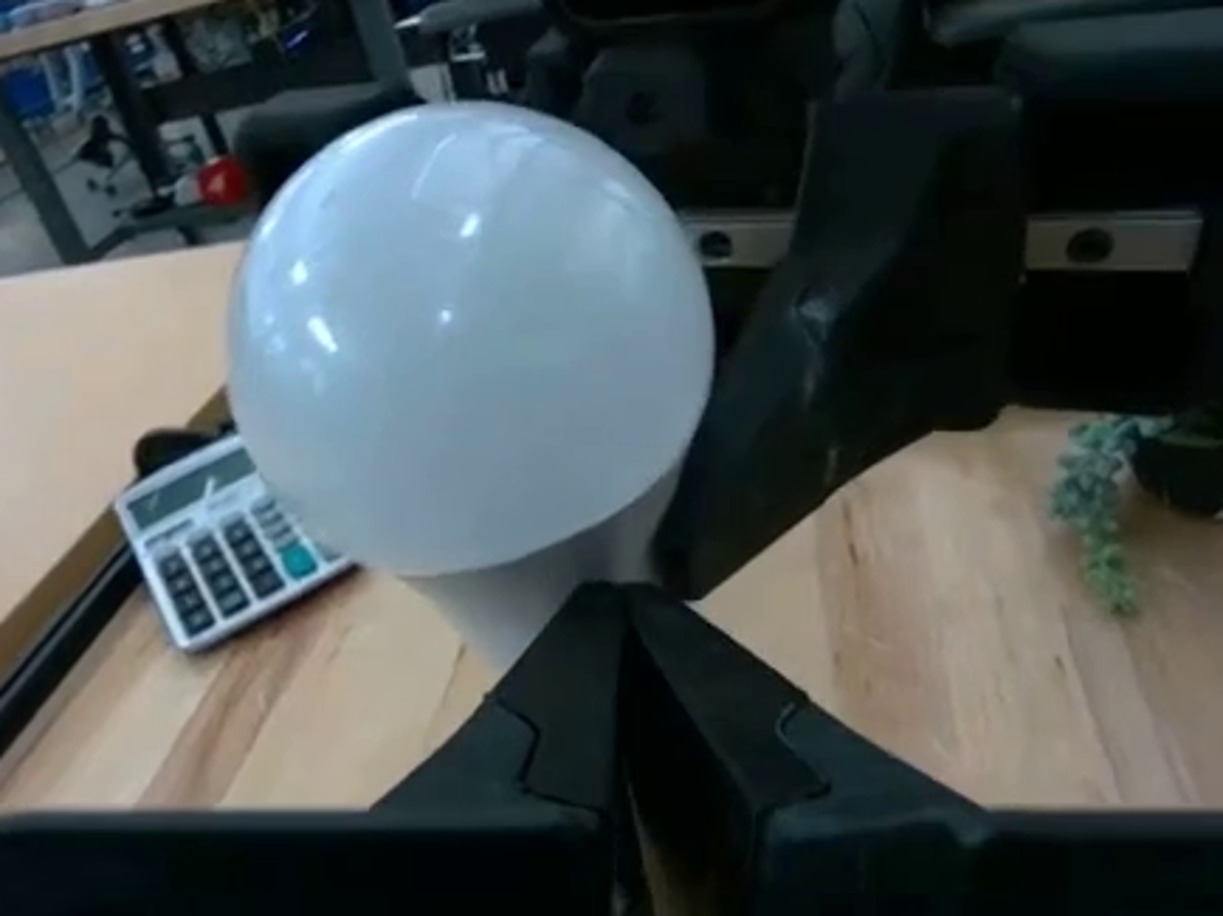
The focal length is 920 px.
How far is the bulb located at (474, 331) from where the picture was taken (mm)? Around 96 mm
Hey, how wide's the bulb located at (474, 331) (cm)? Around 5.6 cm
